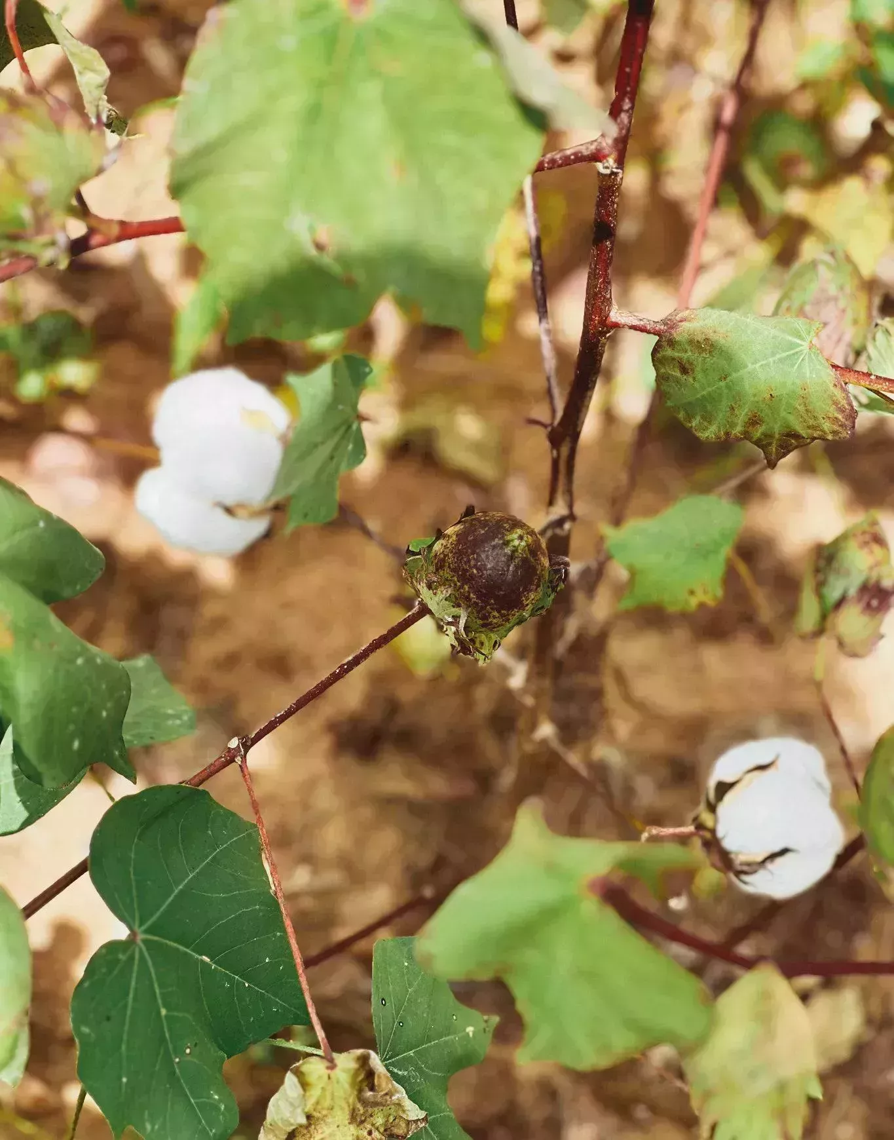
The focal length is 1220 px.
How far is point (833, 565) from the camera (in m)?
0.394
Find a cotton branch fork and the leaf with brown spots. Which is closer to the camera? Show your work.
Cotton branch fork: at (255, 739), depth ≈ 30.3 cm
Leaf with brown spots: at (750, 380), depth ≈ 25.7 cm
Depths: 25.7 < 30.3
Closer: leaf with brown spots
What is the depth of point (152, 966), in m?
0.295
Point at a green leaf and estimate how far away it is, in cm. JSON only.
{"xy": [567, 949], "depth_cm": 28.9}
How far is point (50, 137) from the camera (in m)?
0.226
